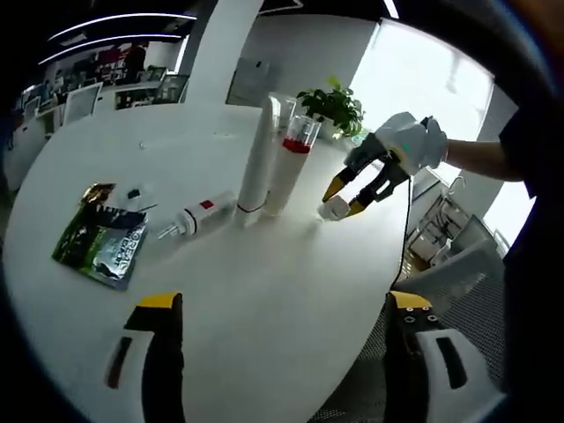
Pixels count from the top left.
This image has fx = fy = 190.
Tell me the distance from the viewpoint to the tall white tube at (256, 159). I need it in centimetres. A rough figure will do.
20 cm

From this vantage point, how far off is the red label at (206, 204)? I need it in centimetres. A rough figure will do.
24 cm

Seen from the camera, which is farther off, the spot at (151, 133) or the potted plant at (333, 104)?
the potted plant at (333, 104)

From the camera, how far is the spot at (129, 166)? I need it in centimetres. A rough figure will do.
27 cm

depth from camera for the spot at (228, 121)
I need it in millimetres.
672 mm

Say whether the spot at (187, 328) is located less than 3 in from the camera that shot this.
no

